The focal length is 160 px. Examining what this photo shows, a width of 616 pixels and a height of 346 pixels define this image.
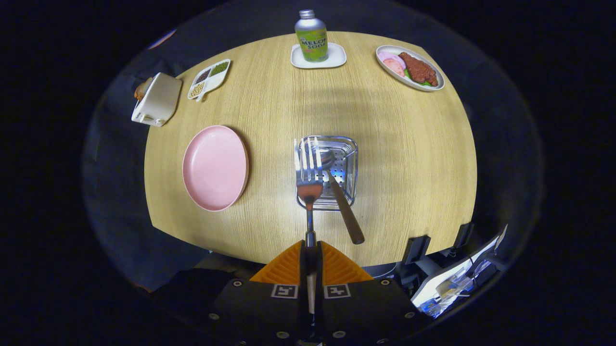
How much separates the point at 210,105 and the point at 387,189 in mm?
502

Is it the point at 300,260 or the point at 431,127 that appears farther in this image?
the point at 431,127

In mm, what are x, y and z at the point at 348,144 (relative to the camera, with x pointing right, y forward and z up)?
(67, 284, 74)

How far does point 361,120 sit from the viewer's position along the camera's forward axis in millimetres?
281

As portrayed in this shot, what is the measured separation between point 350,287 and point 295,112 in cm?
32.7

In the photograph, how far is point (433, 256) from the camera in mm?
527

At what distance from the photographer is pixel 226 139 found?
1.009 feet

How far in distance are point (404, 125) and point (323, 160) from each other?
19.2cm

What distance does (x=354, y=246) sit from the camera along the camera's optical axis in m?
0.296

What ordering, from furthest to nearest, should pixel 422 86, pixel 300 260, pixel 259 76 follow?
pixel 259 76, pixel 422 86, pixel 300 260

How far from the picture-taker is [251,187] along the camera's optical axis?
1.040ft

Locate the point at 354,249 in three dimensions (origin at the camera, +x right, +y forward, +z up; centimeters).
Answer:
(9.1, 29.7, -17.2)

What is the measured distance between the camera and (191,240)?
36.3cm

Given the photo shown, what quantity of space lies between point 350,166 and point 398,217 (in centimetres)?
15.9

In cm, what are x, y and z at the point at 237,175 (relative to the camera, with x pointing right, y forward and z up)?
(-16.0, 31.1, 0.9)

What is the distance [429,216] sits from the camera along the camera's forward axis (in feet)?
0.891

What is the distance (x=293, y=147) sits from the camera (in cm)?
29.9

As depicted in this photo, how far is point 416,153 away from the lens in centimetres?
27.0

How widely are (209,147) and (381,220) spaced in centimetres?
43.0

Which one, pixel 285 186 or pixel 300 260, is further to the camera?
pixel 285 186

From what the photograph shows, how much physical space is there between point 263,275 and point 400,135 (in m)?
0.332

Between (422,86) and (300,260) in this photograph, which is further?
(422,86)

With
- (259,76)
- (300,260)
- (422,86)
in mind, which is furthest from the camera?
(259,76)
